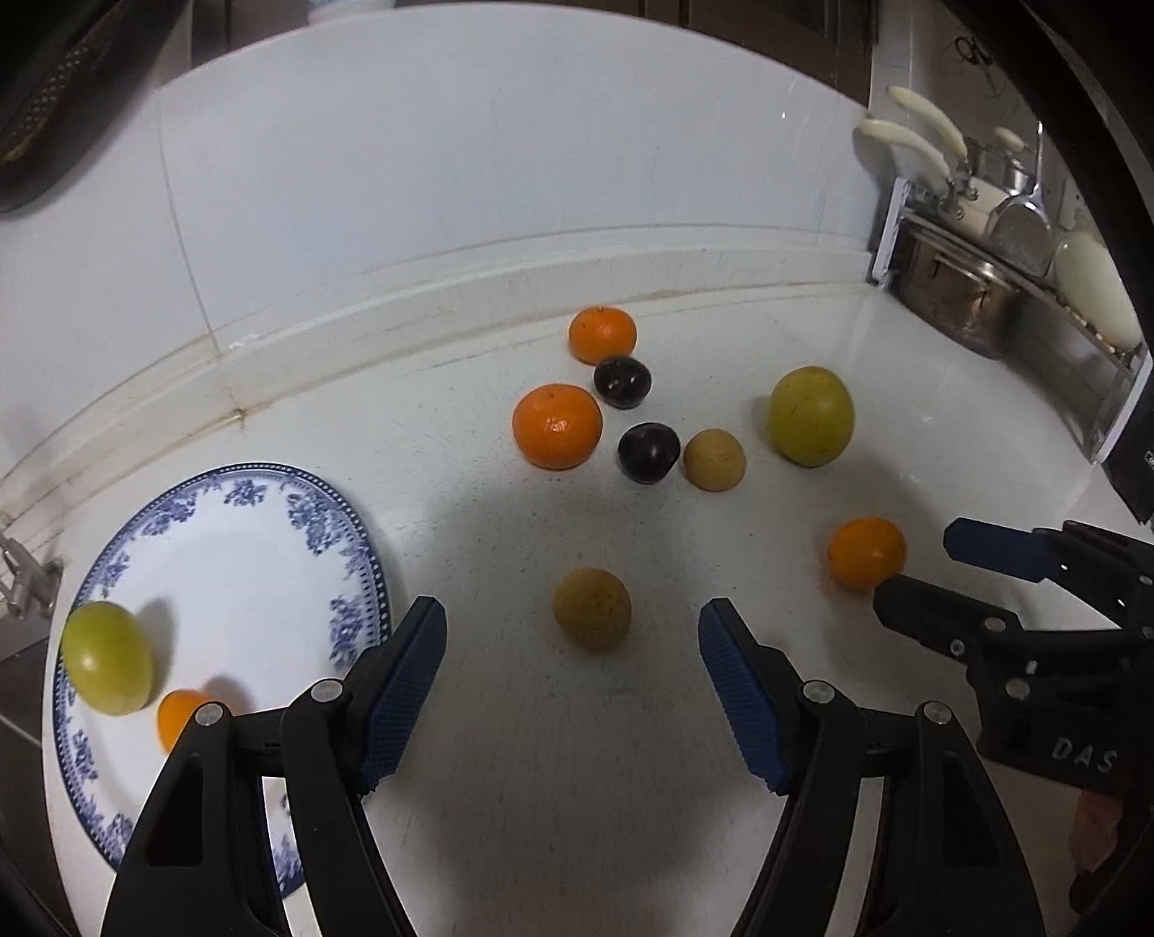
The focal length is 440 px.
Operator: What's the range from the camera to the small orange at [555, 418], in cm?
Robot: about 18.6 cm
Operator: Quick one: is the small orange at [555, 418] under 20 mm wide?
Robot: no
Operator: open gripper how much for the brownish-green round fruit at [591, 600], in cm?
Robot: about 2.7 cm
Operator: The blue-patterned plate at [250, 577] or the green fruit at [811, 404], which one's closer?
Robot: the blue-patterned plate
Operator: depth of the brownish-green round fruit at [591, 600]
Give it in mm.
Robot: about 136 mm
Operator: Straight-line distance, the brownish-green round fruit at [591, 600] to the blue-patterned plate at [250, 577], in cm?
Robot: about 14.8 cm
